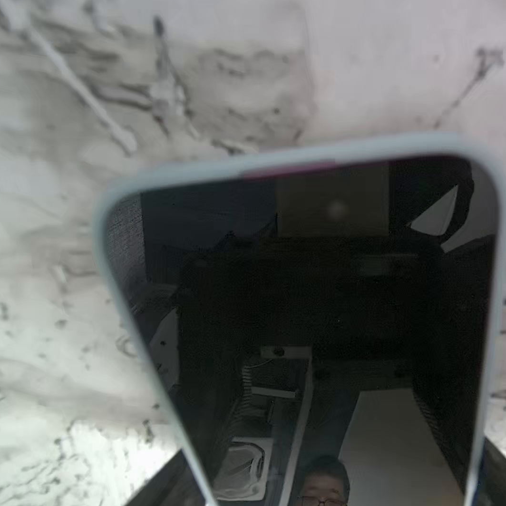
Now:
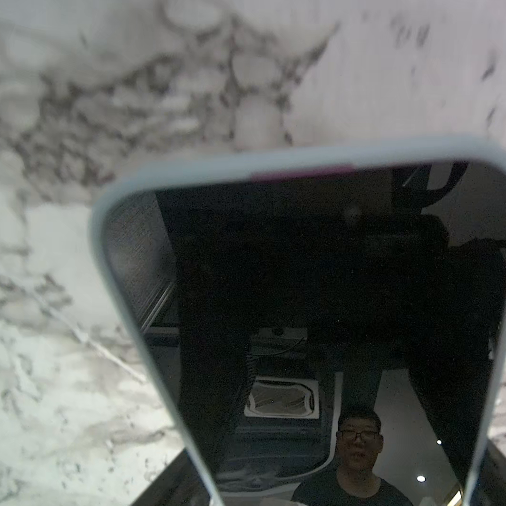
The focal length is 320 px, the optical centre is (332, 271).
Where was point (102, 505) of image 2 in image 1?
[44, 383]
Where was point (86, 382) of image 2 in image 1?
[19, 132]
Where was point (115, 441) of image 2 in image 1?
[70, 271]
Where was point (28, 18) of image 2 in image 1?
out of view
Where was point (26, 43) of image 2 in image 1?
out of view
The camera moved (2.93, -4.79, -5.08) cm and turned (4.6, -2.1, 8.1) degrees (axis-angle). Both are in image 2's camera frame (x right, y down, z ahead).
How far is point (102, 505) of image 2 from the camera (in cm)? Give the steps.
In image 1: (44, 383)
Lens distortion: small, but non-square pixels can throw off triangulation
Estimated depth ≈ 13.5 cm
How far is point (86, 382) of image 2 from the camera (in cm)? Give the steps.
In image 1: (19, 132)
Lens distortion: small, but non-square pixels can throw off triangulation
Estimated depth ≈ 11.4 cm
